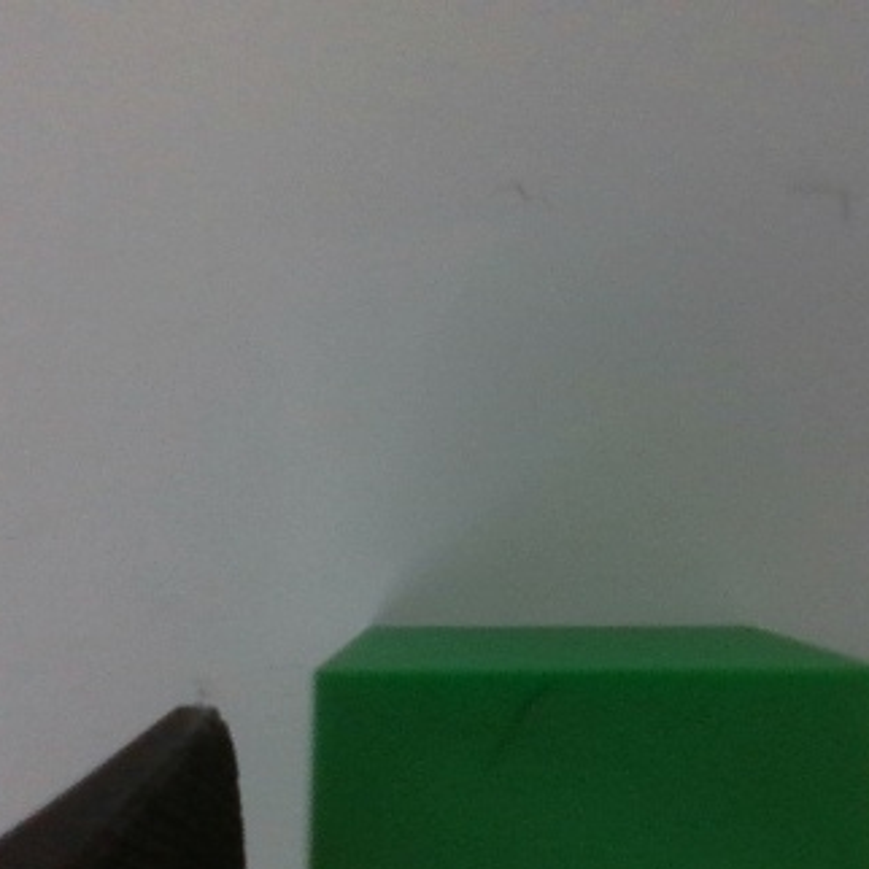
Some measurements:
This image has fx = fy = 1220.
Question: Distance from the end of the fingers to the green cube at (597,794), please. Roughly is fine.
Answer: 1 centimeter away.

